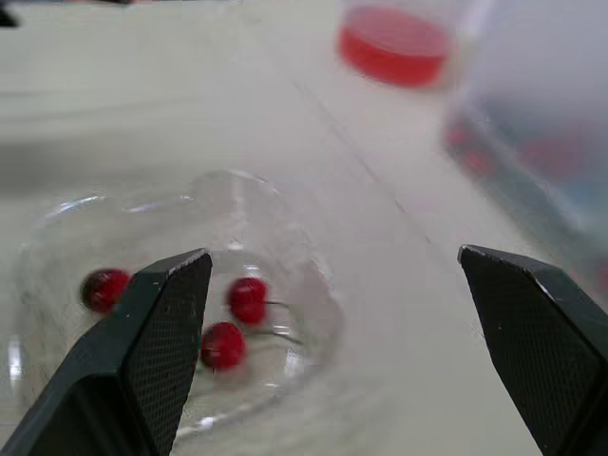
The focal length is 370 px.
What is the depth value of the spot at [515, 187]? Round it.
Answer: about 36 cm
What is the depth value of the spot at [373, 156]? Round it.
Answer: about 40 cm
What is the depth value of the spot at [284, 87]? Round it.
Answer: about 46 cm
